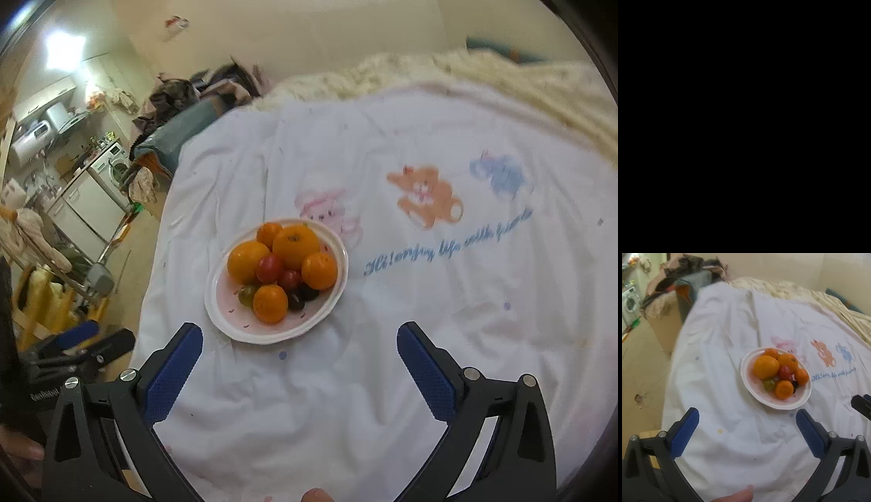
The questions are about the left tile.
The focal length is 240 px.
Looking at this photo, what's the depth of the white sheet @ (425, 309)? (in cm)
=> approx. 22.0 cm
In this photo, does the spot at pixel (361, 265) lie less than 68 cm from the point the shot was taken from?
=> yep
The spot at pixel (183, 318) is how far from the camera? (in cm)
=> approx. 30.3 cm
